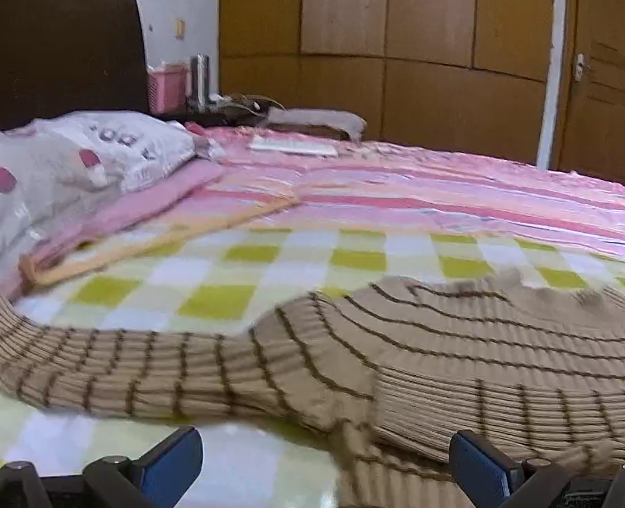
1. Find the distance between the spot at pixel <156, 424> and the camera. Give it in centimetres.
Roughly 23 centimetres
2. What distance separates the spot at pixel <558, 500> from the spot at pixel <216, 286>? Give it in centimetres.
Roughly 35 centimetres
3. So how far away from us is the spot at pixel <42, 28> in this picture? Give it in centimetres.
Roughly 81 centimetres
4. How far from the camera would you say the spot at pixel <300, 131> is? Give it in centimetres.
Roughly 135 centimetres
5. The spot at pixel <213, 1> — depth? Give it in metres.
Roughly 1.99 metres
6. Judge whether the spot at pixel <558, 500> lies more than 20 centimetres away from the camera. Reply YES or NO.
NO
